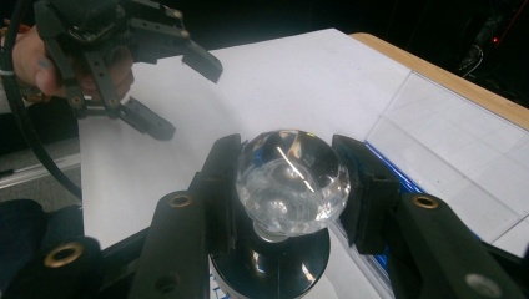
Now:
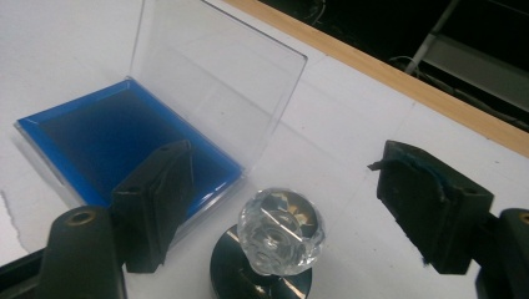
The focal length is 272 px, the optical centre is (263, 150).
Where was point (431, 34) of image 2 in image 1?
out of view
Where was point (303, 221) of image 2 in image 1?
moved
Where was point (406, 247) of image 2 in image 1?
out of view
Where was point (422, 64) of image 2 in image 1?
out of view
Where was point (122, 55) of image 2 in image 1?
[344, 117]
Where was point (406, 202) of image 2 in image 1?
on the gripper
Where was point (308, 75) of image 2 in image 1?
[519, 155]
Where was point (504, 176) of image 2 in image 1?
out of view
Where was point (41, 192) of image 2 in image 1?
hidden
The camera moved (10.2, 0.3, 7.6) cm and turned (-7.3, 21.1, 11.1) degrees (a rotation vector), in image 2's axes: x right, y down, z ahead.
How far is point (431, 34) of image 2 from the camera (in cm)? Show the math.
Match in image 1: out of view, so can't triangulate
Estimated depth ≈ 133.7 cm
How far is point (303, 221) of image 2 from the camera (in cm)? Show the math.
Match in image 1: it moved, so can't triangulate
Estimated depth ≈ 10.1 cm
